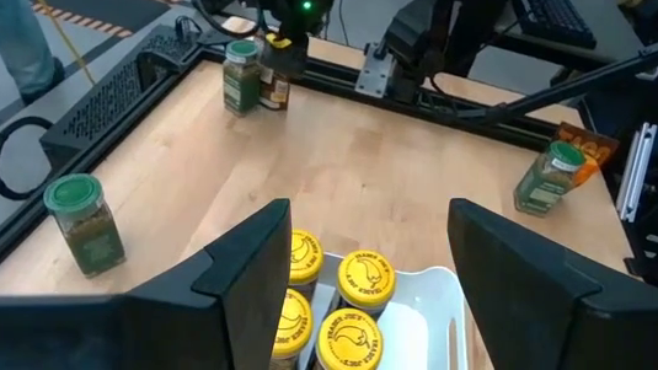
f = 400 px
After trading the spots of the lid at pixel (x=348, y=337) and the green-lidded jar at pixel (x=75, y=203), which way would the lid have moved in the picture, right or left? left
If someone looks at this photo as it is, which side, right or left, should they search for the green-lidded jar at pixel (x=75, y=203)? left
